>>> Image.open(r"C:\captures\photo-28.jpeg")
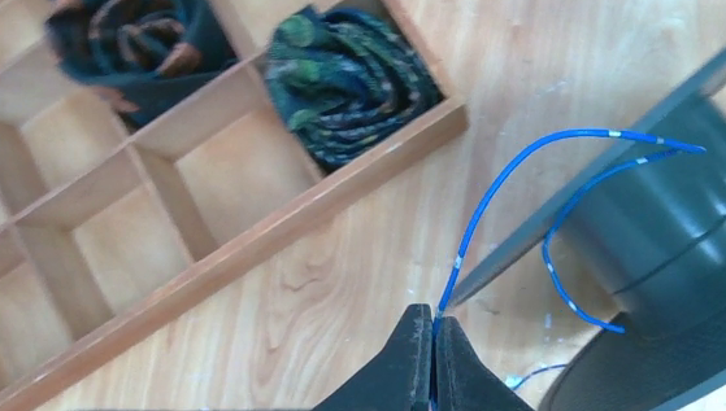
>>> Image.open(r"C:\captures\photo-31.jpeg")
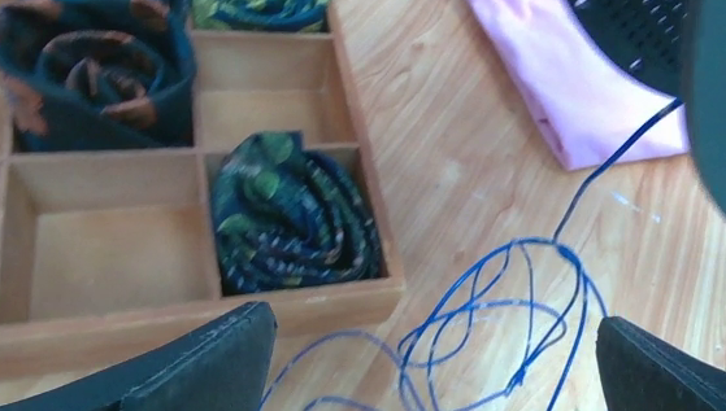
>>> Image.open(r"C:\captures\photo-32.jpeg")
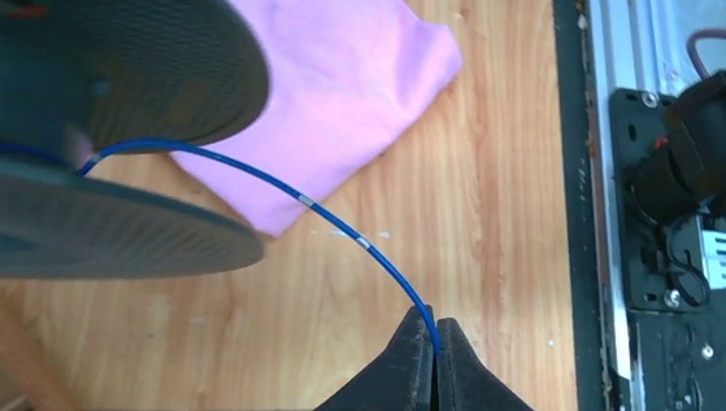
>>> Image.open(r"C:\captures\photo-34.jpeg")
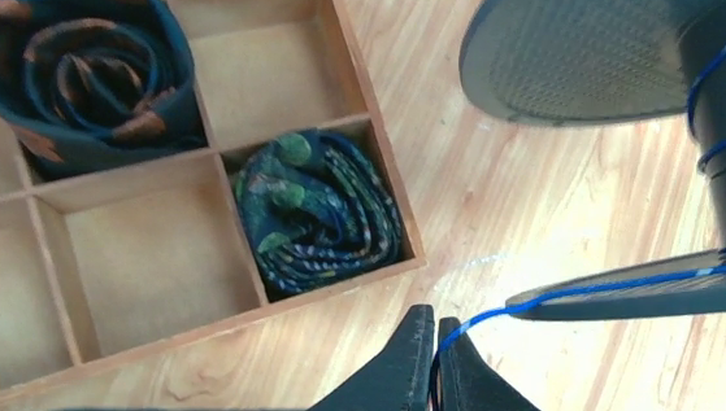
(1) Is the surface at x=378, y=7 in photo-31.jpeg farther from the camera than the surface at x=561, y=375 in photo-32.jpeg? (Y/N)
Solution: Y.
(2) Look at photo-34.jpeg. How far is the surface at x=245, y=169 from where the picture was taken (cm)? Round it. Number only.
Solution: 30
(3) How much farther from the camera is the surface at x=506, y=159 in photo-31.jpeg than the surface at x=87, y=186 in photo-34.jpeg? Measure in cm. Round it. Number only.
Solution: 11
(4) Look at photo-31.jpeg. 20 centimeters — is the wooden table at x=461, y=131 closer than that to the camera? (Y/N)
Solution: N.
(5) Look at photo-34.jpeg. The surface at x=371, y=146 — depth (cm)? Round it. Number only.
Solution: 32
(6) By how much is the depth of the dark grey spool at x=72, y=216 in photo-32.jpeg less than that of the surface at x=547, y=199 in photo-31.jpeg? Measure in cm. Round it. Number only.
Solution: 24
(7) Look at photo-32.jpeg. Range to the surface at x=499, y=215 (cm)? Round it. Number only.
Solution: 43
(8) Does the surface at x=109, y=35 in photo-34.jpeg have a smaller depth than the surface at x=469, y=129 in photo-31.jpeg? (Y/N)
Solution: Y.
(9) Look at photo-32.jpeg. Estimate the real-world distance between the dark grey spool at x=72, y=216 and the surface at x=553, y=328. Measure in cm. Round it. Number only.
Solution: 35
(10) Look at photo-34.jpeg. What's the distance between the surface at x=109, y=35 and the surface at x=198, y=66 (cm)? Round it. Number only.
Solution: 6
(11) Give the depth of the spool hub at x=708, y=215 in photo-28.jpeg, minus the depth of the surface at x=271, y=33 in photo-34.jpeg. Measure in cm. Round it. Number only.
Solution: -18
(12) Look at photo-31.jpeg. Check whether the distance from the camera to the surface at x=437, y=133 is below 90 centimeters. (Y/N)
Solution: Y.
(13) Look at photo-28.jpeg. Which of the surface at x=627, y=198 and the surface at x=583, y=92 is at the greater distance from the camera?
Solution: surface at x=583, y=92
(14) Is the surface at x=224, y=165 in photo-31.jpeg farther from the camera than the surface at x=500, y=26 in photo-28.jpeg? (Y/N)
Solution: N.
